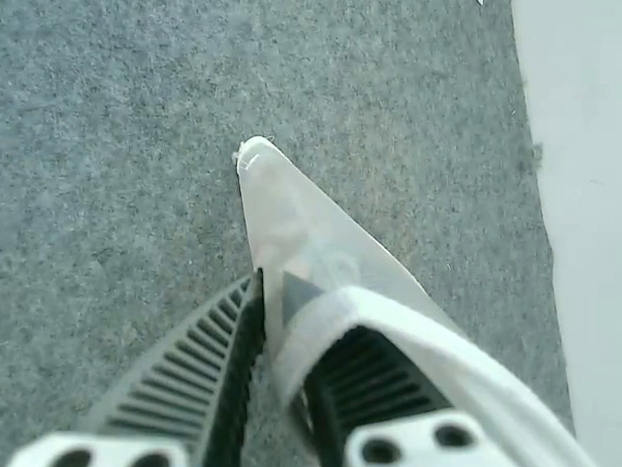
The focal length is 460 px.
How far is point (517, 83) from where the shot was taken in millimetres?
404

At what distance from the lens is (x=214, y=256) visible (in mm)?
256

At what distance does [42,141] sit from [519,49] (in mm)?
402

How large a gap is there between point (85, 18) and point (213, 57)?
0.213 feet

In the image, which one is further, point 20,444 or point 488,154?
point 488,154

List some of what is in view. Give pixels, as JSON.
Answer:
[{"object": "pouch", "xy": [298, 222]}]

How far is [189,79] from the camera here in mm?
257

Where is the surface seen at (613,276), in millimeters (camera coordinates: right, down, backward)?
(265, 37, -405)

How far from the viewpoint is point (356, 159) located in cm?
31.0

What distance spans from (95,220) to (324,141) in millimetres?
142

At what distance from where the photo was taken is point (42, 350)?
215mm

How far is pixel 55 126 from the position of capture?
0.735 feet

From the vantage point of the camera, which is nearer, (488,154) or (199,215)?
(199,215)

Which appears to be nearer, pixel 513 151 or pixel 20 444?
pixel 20 444

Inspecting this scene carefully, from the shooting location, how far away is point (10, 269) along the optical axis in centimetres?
21.2

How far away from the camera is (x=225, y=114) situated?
266 millimetres

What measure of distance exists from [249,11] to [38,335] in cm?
20.7

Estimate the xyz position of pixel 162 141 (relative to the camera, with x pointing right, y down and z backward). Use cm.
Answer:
(-7.8, -4.9, -24.8)
